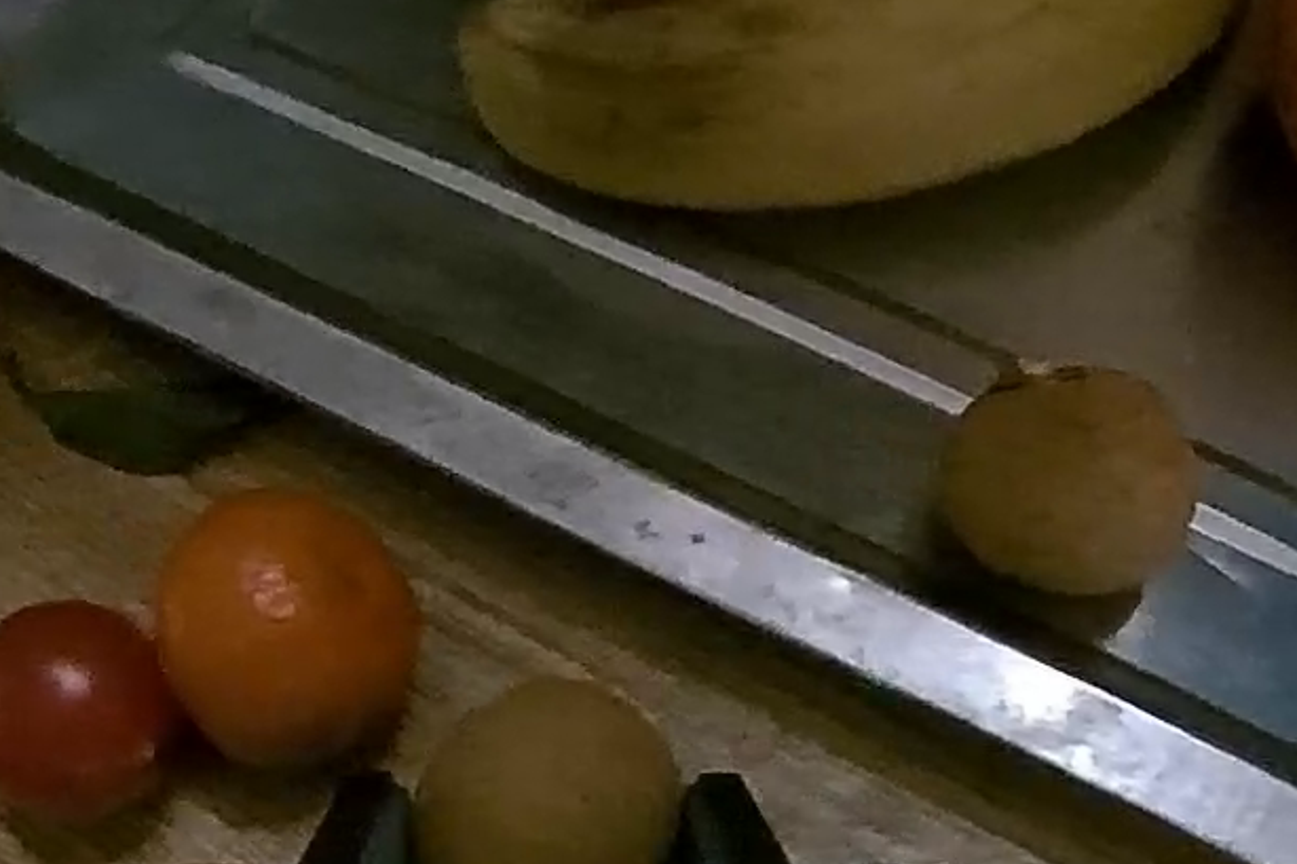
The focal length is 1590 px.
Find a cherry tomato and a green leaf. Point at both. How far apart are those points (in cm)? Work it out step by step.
Cherry tomato: at (68, 706), depth ≈ 16.6 cm
Green leaf: at (138, 425), depth ≈ 20.2 cm
Offset across the image ≈ 3.1 cm
Depth offset = 20.2 - 16.6 = 3.6 cm
Total distance = √(offset across the image² + depth offset²) = √(3.1² + 3.6²) = 4.8 cm
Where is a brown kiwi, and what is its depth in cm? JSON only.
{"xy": [543, 816], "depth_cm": 14.4}
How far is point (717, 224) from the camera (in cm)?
21.2
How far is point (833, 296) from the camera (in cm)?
20.5
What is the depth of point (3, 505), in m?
0.20
